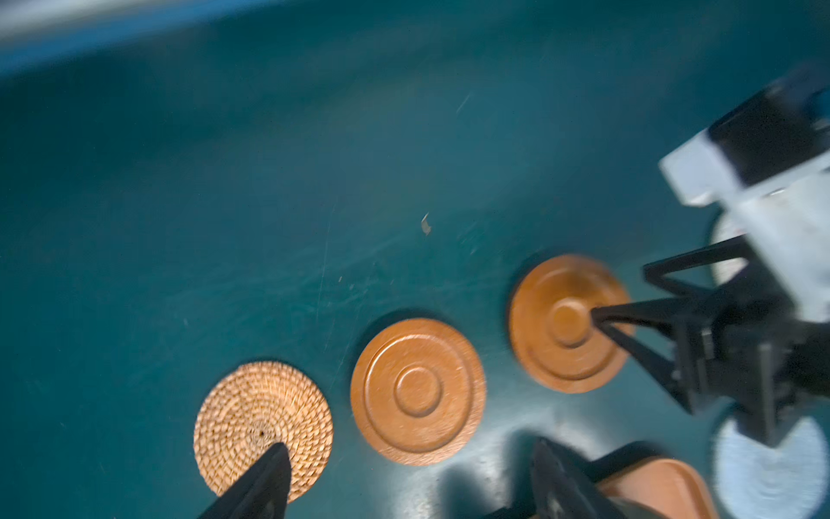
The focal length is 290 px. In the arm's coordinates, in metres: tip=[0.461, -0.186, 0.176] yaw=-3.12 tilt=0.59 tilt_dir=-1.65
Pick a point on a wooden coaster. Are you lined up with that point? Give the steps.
Wooden coaster: pixel (266, 406)
Going straight down, the gripper lands at: (394, 374)
Offset right in the picture ≈ -0.104 m
Offset up in the picture ≈ -0.023 m
Picture right, in the arm's axes = (cos(yaw), sin(yaw)) = (cos(-3.12), sin(-3.12)) = (-1.000, -0.022)
Picture up, in the arm's axes = (-sin(yaw), cos(yaw)) = (0.022, -1.000)
Move = offset right × picture right + offset up × picture up = -0.104 × (-1.000, -0.022) + (-0.023) × (0.022, -1.000) = (0.103, 0.025) m
Goal = tip + move = (0.461, -0.186) + (0.103, 0.025) = (0.564, -0.161) m
Distance to move = √(0.103² + 0.025²) = 0.106 m
Lined up (within 0.02 m)? 0.106 ≥ 0.02, so no
